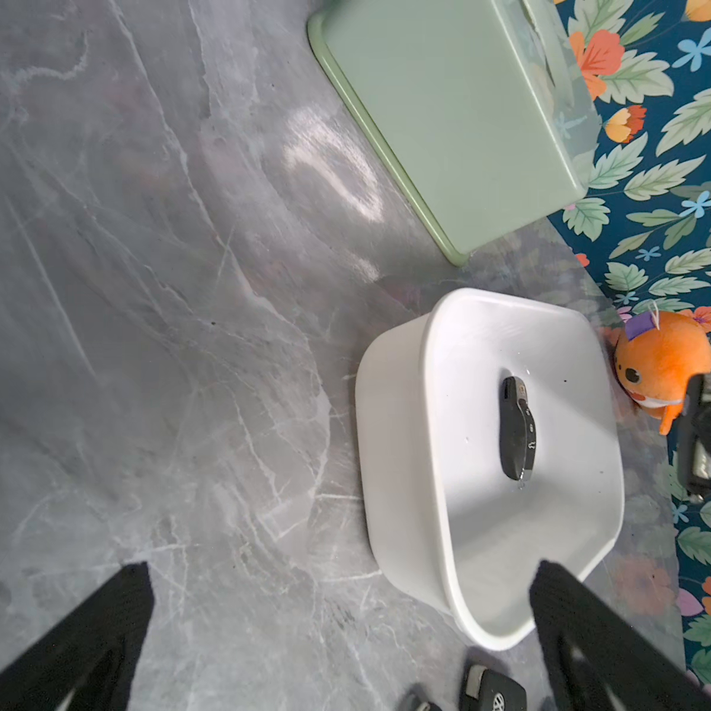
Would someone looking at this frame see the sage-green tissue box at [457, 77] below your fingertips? no
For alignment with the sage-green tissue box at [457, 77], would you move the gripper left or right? right
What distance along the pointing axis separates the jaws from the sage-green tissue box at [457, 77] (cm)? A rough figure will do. 21
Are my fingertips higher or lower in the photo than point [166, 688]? higher
